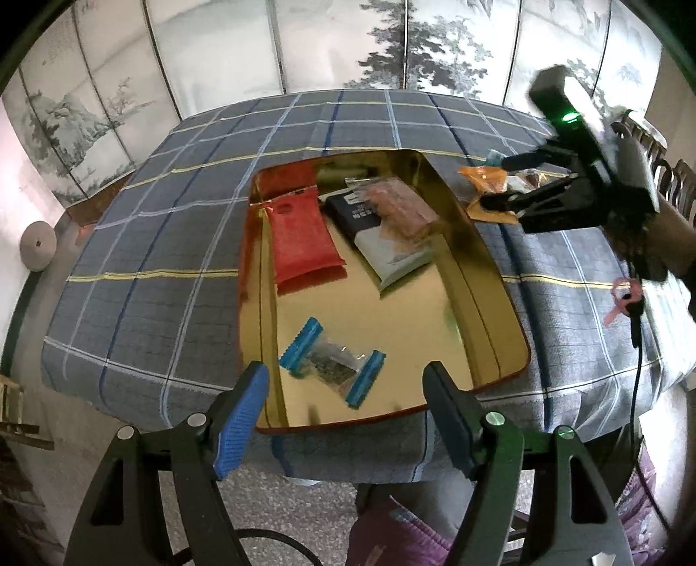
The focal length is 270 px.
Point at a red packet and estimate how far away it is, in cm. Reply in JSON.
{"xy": [305, 256], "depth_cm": 22.4}
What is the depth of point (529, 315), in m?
0.20
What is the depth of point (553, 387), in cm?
16.1
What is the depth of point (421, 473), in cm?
16.1
